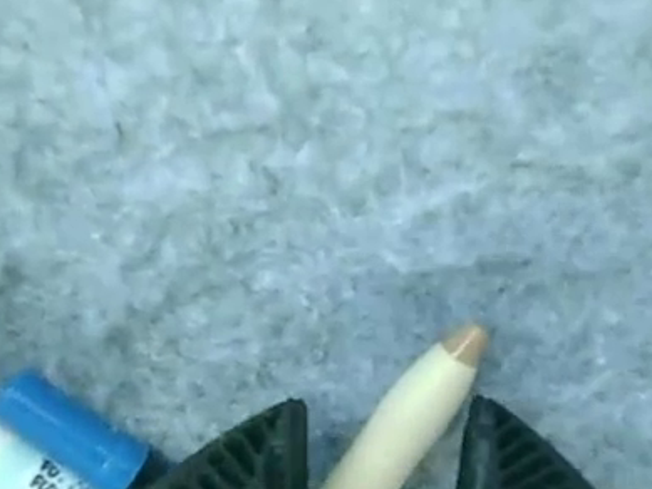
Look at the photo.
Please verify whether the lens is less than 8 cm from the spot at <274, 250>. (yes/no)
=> no
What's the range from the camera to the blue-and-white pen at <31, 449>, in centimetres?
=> 12.6 cm
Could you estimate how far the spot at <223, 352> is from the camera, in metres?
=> 0.125 m
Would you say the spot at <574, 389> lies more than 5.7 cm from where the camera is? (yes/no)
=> yes
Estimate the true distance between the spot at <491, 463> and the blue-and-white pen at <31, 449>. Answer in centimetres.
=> 7.5 cm
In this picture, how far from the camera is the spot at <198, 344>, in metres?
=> 0.125 m
